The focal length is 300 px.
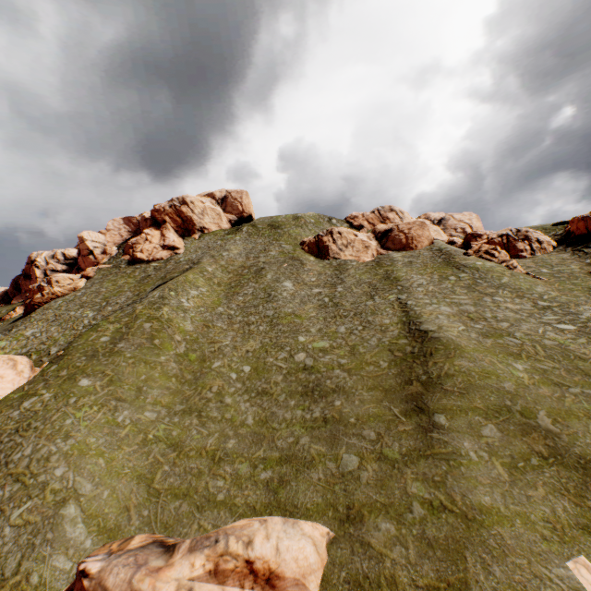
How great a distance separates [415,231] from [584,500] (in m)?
45.7

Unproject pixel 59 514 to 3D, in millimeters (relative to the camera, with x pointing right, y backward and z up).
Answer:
(-13424, -16812, -12478)

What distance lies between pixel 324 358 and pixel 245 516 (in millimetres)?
15176

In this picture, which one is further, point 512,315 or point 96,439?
point 512,315

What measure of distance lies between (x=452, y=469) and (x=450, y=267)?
31846 mm

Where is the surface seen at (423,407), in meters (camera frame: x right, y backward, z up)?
(8.91, -20.59, -7.82)

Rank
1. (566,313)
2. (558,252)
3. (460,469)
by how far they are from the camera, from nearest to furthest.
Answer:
(460,469) → (566,313) → (558,252)

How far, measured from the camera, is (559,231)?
52.0m

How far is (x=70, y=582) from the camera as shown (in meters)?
14.5

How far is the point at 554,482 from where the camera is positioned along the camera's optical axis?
14.9 meters

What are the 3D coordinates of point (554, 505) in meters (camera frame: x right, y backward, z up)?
(12.30, -14.03, -9.98)

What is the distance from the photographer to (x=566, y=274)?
37.3 meters

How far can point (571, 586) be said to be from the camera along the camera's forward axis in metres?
11.3

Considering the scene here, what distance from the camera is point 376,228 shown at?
194ft

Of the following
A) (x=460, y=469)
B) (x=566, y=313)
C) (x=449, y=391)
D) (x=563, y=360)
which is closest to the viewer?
(x=460, y=469)

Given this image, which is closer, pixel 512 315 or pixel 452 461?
pixel 452 461

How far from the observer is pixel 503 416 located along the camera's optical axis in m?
18.7

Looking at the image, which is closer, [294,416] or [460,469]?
[460,469]

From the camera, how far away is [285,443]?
839 inches

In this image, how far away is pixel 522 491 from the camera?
14.8 meters

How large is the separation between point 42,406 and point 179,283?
23.9 meters

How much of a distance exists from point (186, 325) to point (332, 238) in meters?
33.8

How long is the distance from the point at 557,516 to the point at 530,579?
3553 millimetres
